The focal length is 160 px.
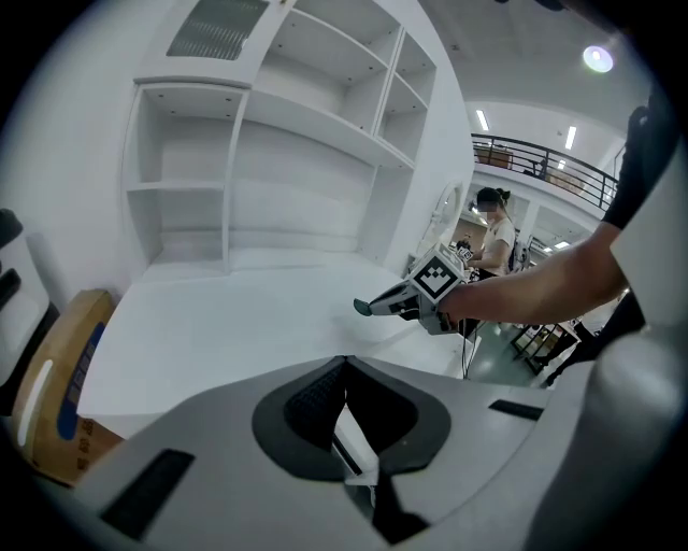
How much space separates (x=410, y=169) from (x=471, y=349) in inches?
30.98

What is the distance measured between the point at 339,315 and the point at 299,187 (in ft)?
1.880

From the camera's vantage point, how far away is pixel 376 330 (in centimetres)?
38.6

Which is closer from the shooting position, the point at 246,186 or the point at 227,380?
the point at 227,380

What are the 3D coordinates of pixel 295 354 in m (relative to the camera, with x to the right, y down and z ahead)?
(-0.086, 0.138, 0.270)

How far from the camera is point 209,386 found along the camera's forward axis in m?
0.169

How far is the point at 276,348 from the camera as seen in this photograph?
0.272 m

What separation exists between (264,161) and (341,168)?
35.4 cm

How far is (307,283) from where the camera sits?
1.661 feet

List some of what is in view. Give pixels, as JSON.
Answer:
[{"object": "person", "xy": [497, 232]}]

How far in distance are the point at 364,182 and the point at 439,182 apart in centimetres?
90.5

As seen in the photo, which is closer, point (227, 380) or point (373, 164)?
point (227, 380)

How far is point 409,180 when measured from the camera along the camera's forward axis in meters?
0.673

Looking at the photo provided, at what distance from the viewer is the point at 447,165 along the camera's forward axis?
1169mm

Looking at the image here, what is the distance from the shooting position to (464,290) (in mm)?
249

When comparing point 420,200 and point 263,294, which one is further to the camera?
point 420,200

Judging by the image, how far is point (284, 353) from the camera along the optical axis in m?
0.267

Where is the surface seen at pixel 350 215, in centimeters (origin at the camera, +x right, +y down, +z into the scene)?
(4.4, -34.1, 86.3)
